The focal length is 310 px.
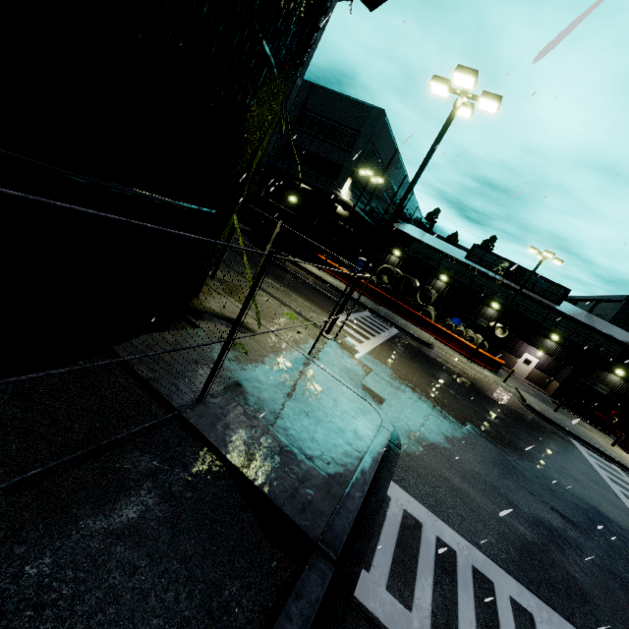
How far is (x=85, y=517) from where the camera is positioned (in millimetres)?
3371

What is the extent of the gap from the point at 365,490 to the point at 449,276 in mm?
33475

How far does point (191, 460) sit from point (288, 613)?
2.26 metres

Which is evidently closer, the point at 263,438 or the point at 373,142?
the point at 263,438

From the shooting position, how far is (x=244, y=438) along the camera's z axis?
17.6 feet

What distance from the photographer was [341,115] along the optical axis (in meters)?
29.4

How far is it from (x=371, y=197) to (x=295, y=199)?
1004 centimetres

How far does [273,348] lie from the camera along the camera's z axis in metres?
9.19

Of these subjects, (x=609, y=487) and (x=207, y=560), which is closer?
(x=207, y=560)

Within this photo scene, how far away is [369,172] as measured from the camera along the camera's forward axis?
91.3 feet

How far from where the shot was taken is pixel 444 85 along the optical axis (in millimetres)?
10656

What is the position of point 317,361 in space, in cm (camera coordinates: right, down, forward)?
(11, 147, 991)

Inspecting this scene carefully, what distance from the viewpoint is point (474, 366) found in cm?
2552

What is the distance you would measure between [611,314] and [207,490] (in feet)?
208

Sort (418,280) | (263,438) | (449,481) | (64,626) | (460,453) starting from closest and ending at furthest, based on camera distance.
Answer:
(64,626), (263,438), (449,481), (460,453), (418,280)

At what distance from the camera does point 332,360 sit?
11102mm

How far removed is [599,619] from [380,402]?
6099 mm

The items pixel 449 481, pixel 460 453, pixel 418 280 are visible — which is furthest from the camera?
pixel 418 280

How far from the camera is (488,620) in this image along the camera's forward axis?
4.85 m

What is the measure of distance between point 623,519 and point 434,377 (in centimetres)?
821

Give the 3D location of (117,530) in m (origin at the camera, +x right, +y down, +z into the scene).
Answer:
(-2.14, 2.34, 3.41)

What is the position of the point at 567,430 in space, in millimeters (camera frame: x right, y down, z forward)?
(16144, 7429, 20062)

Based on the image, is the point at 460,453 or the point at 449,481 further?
the point at 460,453
